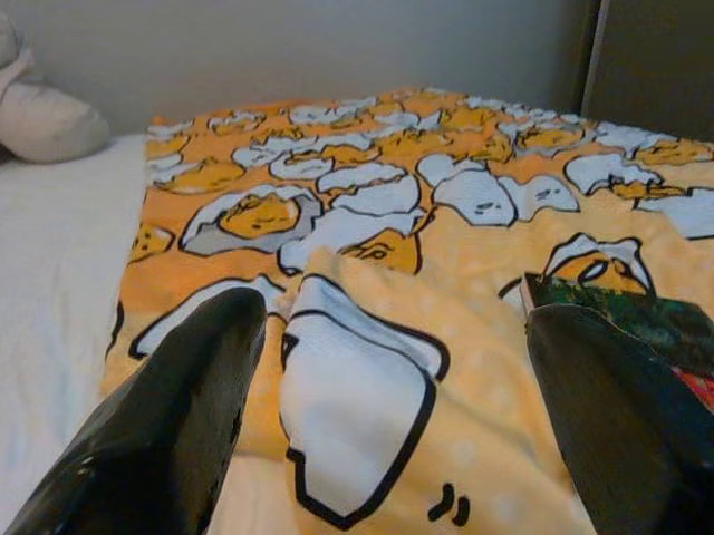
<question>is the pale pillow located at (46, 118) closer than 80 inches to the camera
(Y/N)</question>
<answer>Y</answer>
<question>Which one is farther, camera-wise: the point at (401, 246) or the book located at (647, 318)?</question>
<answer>the point at (401, 246)</answer>
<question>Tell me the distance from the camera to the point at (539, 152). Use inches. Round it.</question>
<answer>28 inches</answer>
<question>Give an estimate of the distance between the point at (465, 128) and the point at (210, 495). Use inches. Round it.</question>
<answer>34 inches</answer>
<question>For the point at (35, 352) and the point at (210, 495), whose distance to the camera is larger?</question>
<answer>the point at (35, 352)</answer>
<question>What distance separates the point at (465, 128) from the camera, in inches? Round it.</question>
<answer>33 inches</answer>
